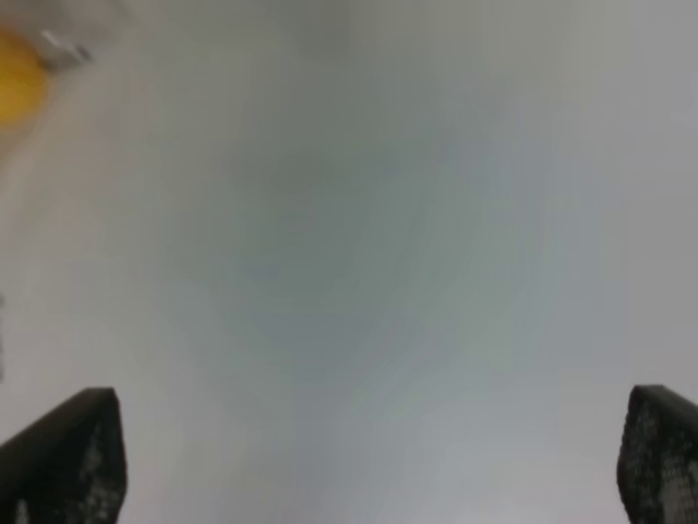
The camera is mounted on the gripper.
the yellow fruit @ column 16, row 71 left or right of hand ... left
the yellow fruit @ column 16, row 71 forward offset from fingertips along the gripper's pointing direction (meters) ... 0.173
